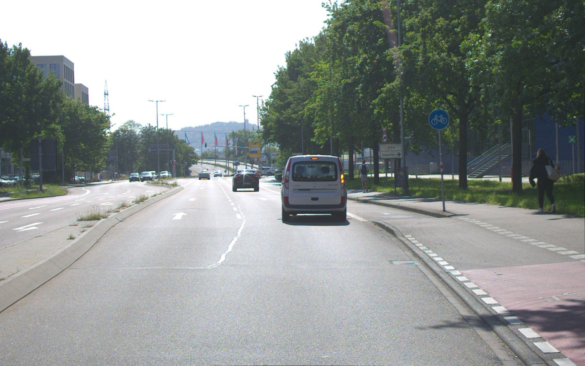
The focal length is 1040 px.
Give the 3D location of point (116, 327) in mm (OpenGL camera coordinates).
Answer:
(-1589, -1343, -9543)

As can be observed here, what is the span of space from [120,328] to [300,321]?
173 cm

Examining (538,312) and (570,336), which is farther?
(538,312)

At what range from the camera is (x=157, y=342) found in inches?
353

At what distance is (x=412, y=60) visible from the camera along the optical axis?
148ft

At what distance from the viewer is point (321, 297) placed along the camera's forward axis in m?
11.9

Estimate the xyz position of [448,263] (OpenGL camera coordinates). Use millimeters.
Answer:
(2384, -1259, -15762)

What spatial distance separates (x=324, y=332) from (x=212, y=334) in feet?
3.32

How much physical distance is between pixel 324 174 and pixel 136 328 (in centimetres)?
1809

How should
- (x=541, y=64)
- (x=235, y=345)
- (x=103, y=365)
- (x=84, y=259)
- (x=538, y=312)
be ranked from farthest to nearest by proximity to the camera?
1. (x=541, y=64)
2. (x=84, y=259)
3. (x=538, y=312)
4. (x=235, y=345)
5. (x=103, y=365)

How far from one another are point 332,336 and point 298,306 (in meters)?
1.90

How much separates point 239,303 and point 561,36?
1893cm

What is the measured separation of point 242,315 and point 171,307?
1012 mm

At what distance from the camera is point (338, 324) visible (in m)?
9.81

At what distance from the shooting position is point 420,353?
8433 mm

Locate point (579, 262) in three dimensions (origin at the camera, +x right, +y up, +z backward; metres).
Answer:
(4.00, -1.15, -14.49)

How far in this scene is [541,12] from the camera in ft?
117

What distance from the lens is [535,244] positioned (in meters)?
17.8

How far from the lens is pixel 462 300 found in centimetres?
1179

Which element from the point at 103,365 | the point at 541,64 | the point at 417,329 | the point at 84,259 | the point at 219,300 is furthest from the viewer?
the point at 541,64

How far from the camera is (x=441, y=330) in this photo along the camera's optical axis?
9.67 m

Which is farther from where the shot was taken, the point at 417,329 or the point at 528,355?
the point at 417,329

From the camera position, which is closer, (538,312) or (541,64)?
(538,312)
